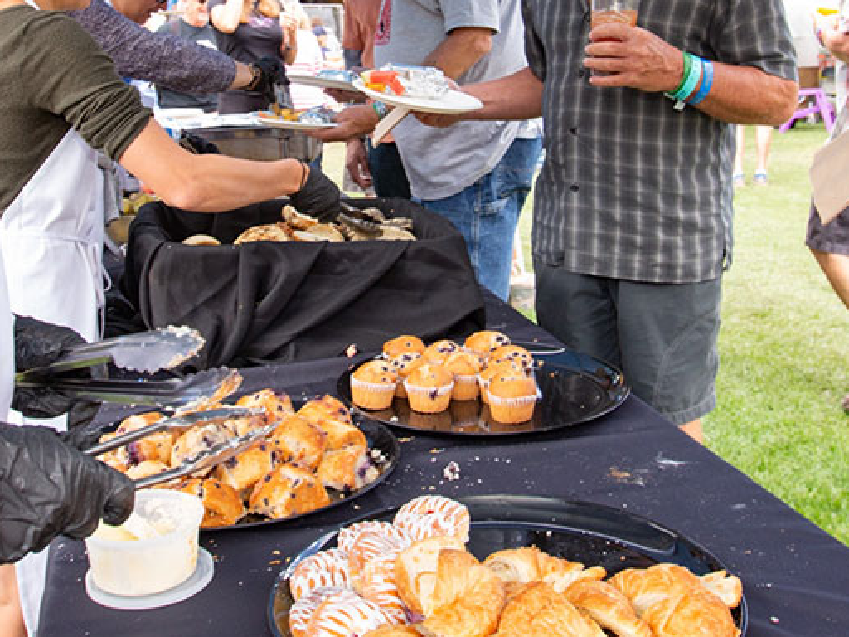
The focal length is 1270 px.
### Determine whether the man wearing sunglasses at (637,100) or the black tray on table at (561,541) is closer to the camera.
That's the black tray on table.

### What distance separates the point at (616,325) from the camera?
The depth is 212.4 cm.

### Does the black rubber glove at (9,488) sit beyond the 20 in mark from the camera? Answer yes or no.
yes

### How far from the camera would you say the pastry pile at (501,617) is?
Maybe 95.4 cm.

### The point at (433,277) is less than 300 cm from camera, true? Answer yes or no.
yes

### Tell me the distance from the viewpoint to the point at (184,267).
180.9 cm or so.

